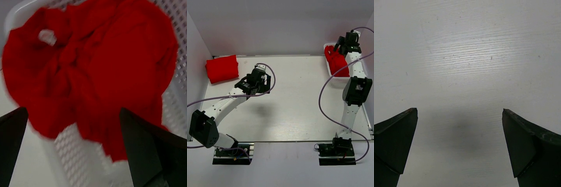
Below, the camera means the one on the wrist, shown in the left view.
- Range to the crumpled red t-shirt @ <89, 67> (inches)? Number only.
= 11
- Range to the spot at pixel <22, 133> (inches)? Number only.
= 5
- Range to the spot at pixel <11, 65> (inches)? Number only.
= 9
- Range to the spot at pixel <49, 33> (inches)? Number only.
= 11
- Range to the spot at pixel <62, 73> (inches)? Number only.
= 11
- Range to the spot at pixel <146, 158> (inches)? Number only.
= 4
